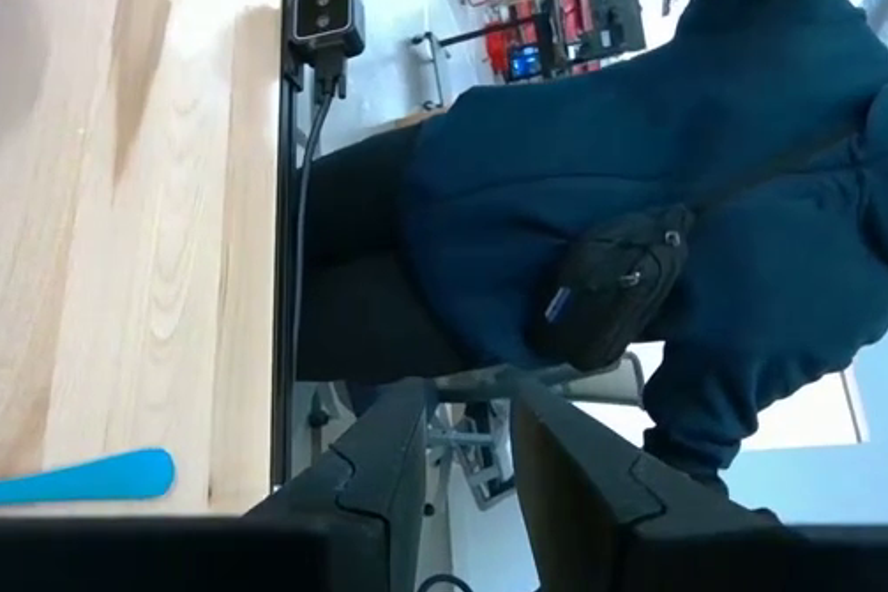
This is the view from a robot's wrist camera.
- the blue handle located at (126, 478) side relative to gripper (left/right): left
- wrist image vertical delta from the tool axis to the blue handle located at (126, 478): 0.090 m down
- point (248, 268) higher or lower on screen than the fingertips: higher
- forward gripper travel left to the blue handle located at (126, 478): 0.100 m
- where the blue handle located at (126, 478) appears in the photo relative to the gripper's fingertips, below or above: below
